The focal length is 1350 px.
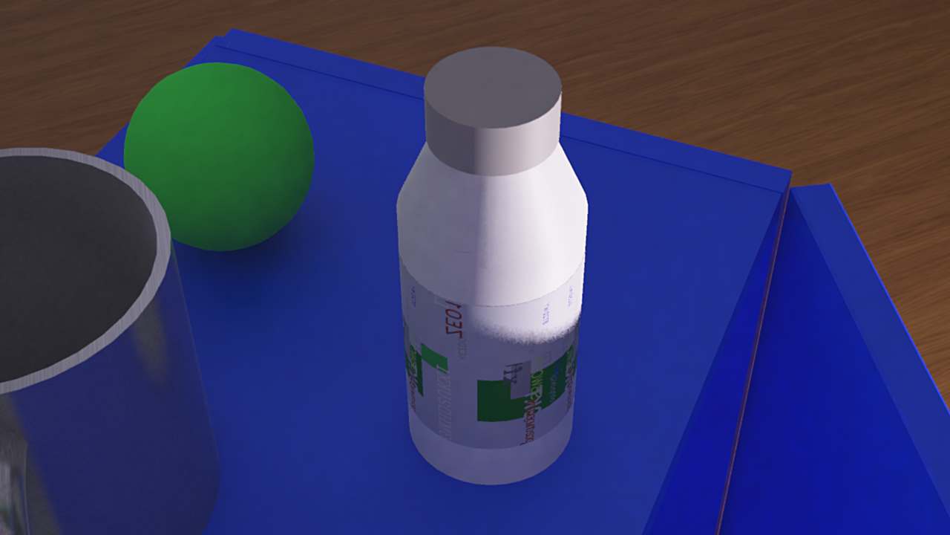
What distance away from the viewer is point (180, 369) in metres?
0.312

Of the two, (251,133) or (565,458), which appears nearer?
(565,458)

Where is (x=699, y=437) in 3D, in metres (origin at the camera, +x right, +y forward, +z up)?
(0.089, 0.533, -0.067)

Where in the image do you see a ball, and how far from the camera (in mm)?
[221, 154], 381 mm

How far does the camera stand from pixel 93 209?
1.091 feet

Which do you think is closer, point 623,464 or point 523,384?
point 523,384

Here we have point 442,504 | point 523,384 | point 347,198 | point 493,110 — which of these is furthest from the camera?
point 347,198

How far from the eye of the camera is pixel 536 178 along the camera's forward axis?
0.296 meters

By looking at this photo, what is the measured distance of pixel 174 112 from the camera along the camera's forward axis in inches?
15.10

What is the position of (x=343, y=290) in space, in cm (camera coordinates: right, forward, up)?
(-4.0, 40.7, -0.7)

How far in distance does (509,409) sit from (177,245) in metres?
0.141

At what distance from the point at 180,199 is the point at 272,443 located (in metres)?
0.076

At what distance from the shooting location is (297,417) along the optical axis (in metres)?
0.371

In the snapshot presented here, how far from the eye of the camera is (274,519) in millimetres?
347

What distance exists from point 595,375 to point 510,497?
0.161 feet

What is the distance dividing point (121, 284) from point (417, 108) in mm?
155

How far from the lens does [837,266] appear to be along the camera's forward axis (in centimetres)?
41.4

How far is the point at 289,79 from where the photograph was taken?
1.593ft
